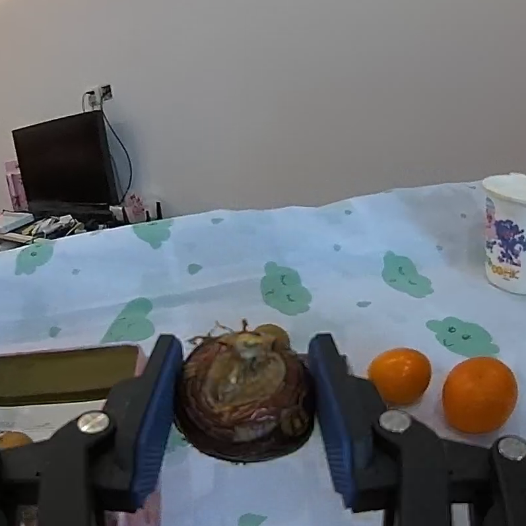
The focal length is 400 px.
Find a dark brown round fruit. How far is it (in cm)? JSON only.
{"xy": [247, 396], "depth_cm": 9.6}
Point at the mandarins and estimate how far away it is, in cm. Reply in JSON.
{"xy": [400, 375], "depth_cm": 21.8}
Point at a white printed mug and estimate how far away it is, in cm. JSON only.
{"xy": [514, 241], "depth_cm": 30.3}
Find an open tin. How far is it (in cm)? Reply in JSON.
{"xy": [45, 361], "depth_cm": 23.9}
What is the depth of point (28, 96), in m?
1.97
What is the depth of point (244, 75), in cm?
137.0
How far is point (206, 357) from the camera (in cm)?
10.4
